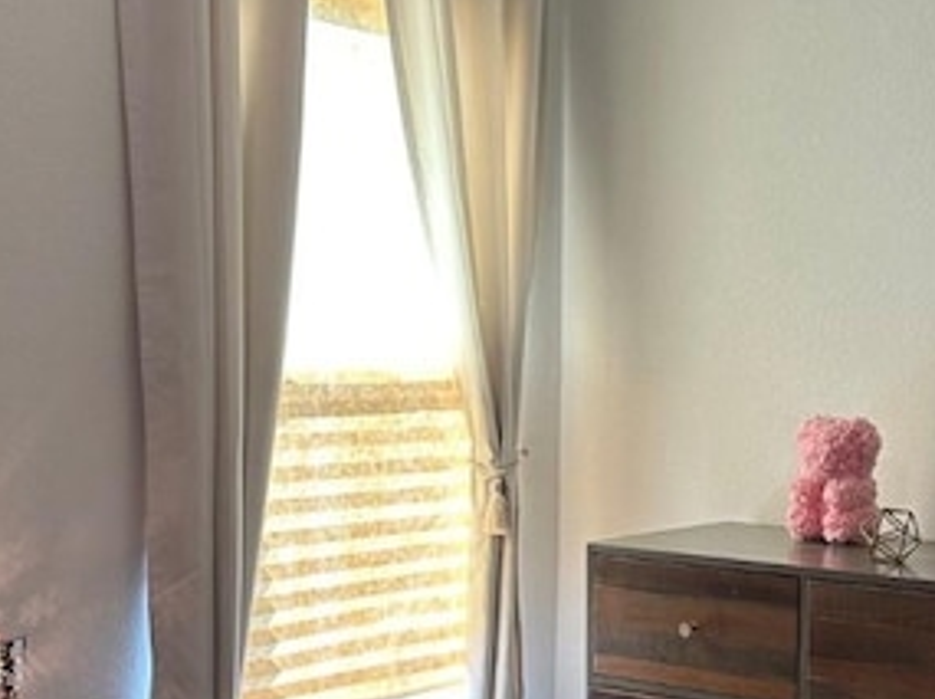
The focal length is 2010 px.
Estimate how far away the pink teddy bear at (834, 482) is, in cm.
395.1
